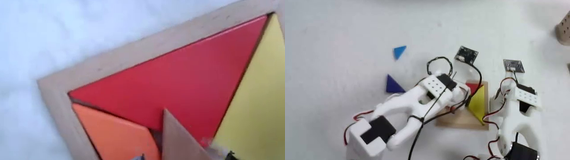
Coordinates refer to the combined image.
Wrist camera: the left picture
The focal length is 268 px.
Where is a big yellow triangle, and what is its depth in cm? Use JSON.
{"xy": [267, 111], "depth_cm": 12.9}
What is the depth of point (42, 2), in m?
0.119
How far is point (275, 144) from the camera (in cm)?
13.2
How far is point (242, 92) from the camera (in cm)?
12.6
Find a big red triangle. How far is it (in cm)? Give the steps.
Pixel: (191, 88)
Opposite edges: (166, 53), (203, 145)
Apparent span = √((203 − 166)² + (145 − 53)²) = 99 px
Real span ≈ 4.6 cm
Distance = focal length × real span ÷ apparent span = 268 × 4.6 ÷ 99 = 12.5 cm
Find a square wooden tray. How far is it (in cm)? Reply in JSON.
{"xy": [54, 103], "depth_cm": 12.3}
